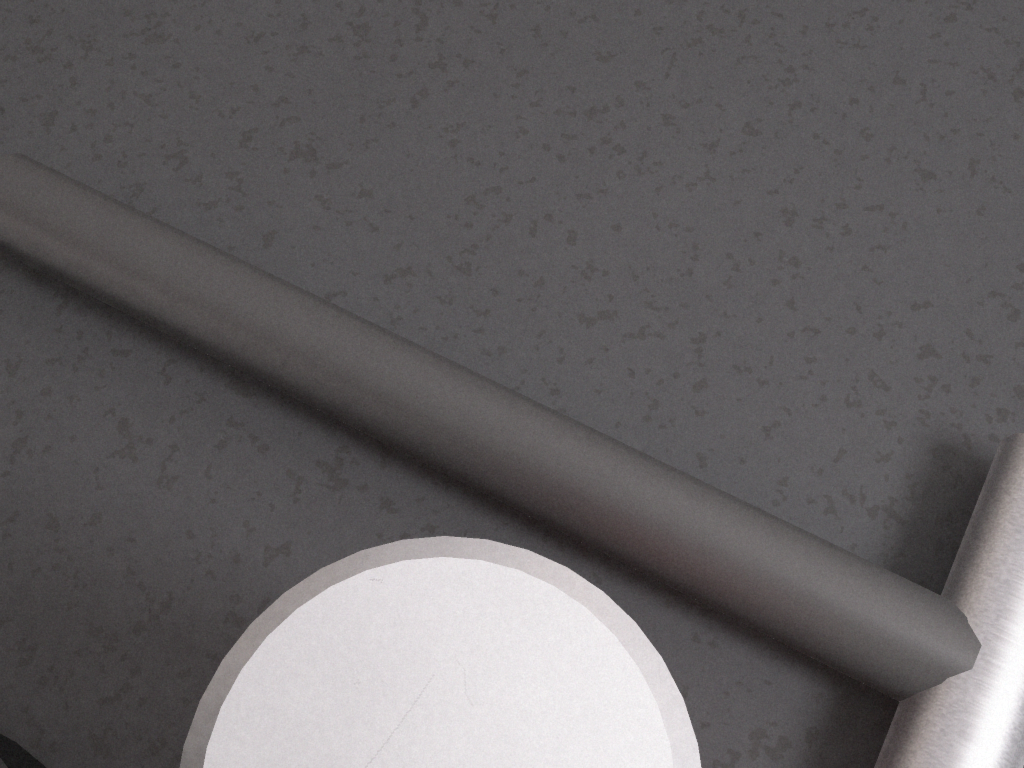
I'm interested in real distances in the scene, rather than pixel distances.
The distance separating point (397,686) and point (192,98) is roughly 23.2 centimeters.
Looking at point (397,686) and point (192,98), what sits nearer the lens is point (397,686).
Along the camera's viewing axis, point (543,549) is 28.2 centimeters out.
Taking depth into account, point (395,427) and point (960,595) are 12.9 centimeters apart.
From where the picture was taken, point (395,427) is about 27.3 centimeters away.
Point (480,438) lies at a distance from point (939,577) of about 11.3 centimeters.
The depth at point (960,595) is 25.7 centimeters.
The depth at point (939,577) is 27.9 centimeters.
